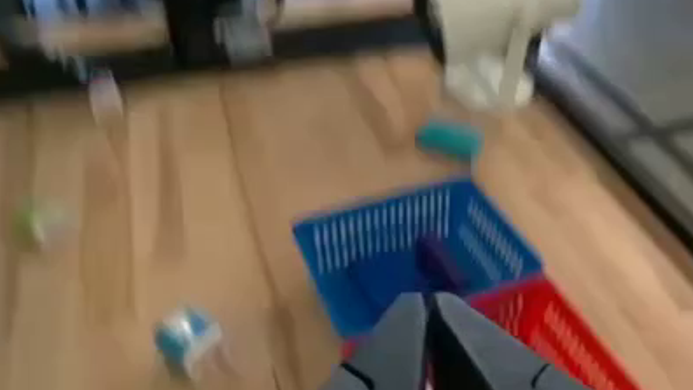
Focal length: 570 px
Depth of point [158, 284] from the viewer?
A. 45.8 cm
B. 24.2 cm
A. 45.8 cm

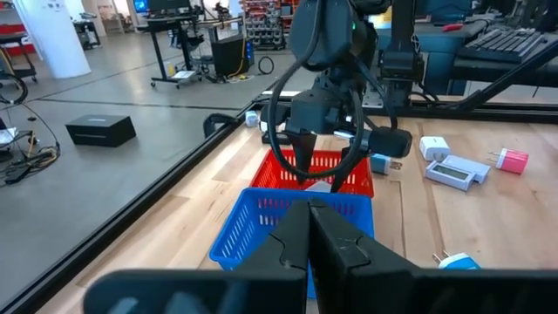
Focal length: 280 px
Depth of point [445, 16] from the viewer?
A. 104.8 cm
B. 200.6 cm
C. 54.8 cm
A. 104.8 cm

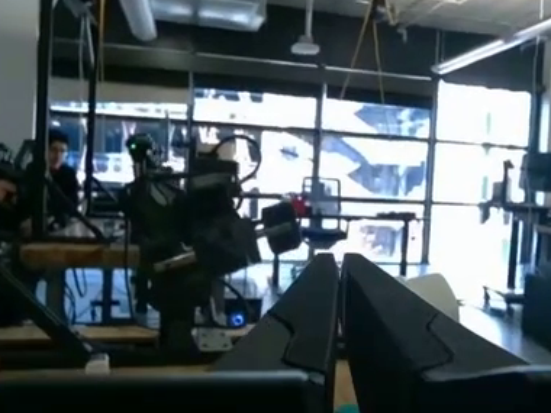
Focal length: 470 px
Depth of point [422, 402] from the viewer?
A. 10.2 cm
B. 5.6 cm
B. 5.6 cm

